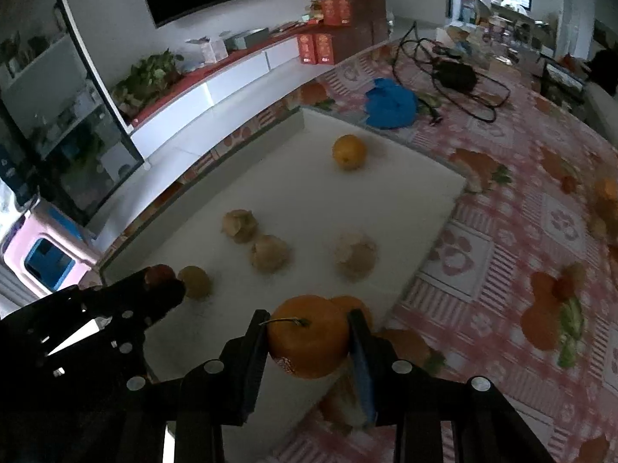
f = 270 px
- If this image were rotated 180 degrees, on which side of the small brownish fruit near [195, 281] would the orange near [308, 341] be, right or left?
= left
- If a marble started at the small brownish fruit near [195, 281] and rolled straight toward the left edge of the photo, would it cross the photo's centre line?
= no
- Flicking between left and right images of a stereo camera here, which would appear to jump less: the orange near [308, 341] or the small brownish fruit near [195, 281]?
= the small brownish fruit
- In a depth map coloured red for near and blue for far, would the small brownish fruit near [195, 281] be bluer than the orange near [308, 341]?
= yes
